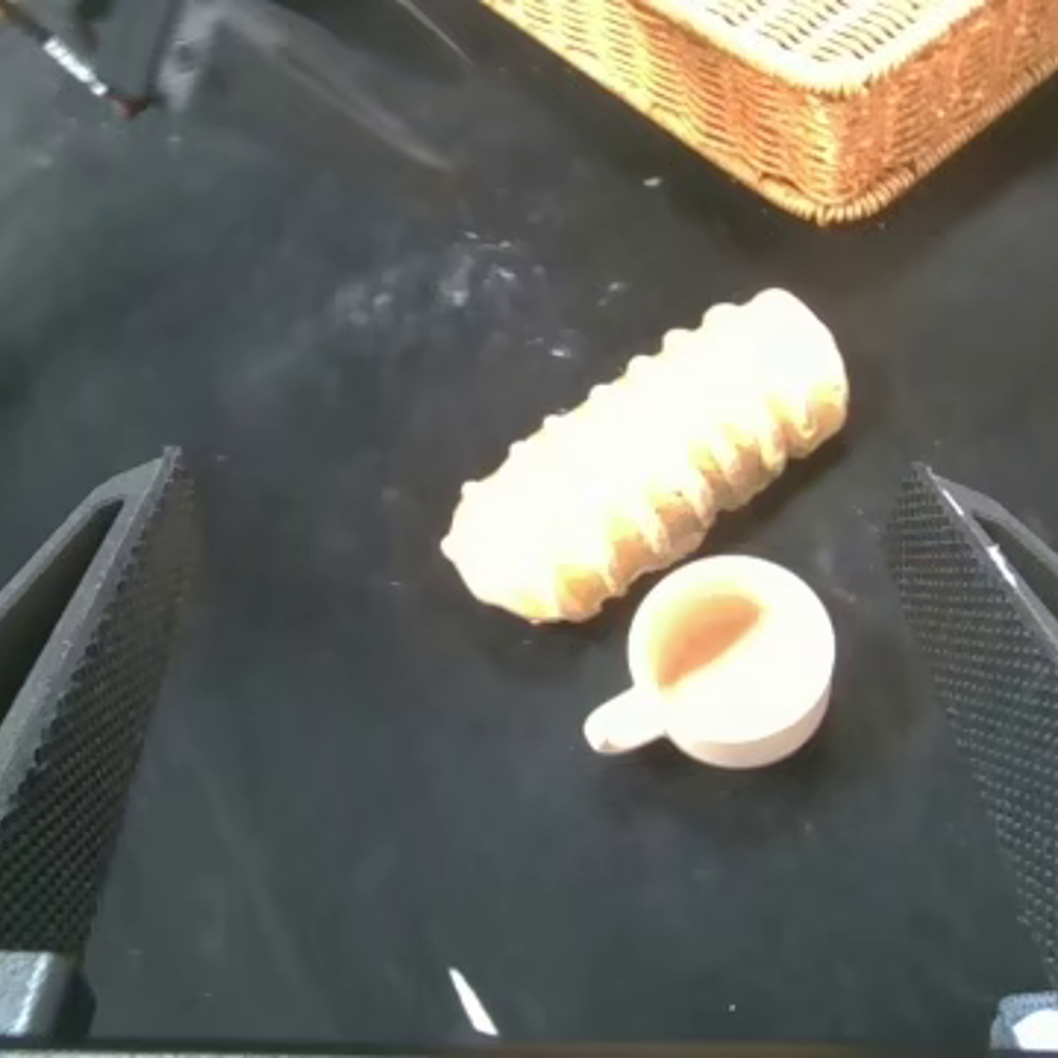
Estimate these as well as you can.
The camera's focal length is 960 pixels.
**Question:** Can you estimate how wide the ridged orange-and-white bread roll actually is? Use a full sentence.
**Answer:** In reality, the ridged orange-and-white bread roll is 0.065 m wide.

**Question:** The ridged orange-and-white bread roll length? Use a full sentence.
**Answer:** End to end, the ridged orange-and-white bread roll spans about 0.143 m.

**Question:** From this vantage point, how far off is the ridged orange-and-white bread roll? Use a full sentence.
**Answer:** The ridged orange-and-white bread roll sits 0.308 m from the camera.

